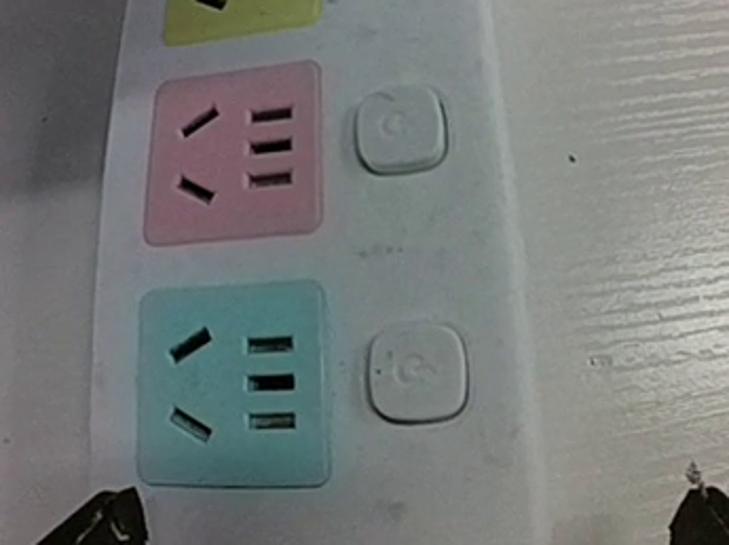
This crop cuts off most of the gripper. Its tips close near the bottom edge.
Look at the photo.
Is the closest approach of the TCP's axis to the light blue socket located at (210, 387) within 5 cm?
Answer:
yes
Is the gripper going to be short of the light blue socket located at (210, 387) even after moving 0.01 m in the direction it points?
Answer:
yes
